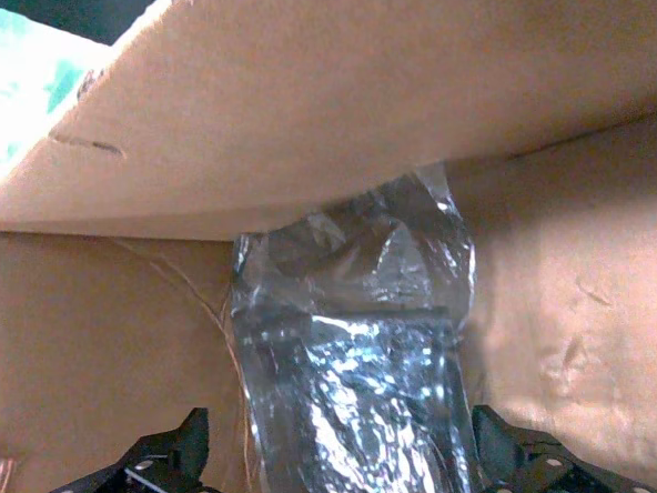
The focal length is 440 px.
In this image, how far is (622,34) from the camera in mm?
110

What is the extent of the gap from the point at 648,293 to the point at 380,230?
0.389 feet

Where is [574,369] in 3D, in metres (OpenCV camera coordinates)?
(0.100, 0.050, 0.176)

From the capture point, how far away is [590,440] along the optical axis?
172 mm

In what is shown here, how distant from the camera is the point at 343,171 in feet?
0.61

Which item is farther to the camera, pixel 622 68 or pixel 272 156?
pixel 272 156

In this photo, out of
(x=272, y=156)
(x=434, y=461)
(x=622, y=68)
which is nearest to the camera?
(x=622, y=68)

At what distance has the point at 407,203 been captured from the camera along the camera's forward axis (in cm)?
22.1

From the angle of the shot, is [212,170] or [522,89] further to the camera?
[212,170]

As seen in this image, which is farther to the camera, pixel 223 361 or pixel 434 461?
pixel 223 361

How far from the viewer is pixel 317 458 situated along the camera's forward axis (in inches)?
9.85

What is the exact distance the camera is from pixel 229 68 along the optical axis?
102 mm

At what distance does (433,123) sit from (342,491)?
201mm

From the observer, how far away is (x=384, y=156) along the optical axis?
175 millimetres

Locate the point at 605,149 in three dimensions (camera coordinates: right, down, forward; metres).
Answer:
(0.111, -0.039, 0.173)

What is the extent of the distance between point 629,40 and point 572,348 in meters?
0.12

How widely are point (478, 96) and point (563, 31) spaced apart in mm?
31

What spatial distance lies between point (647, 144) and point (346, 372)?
0.17 meters

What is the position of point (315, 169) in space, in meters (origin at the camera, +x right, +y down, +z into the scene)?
(-0.005, -0.032, 0.180)

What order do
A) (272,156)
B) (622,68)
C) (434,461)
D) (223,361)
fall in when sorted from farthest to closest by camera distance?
(223,361)
(434,461)
(272,156)
(622,68)

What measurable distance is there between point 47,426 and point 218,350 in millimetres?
100

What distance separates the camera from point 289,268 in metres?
0.27

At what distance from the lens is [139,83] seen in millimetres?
104
